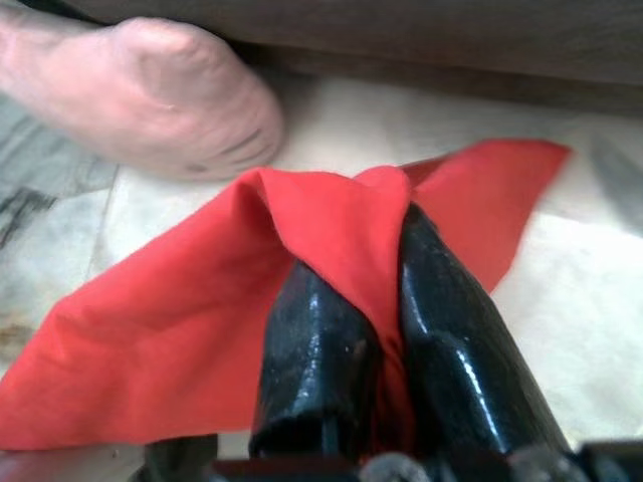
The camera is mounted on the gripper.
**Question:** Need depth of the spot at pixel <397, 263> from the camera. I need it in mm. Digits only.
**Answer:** 63

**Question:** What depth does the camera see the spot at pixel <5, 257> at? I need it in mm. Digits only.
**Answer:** 946

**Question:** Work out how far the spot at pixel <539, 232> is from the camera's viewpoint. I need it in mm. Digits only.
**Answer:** 582

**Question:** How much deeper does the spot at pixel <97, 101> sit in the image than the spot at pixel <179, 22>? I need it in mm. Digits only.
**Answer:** 66

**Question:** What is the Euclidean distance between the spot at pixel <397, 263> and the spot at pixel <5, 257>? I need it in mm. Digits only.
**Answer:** 1161

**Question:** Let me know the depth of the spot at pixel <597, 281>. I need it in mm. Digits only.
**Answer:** 552

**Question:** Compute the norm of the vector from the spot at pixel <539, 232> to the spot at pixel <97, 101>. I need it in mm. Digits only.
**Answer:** 616

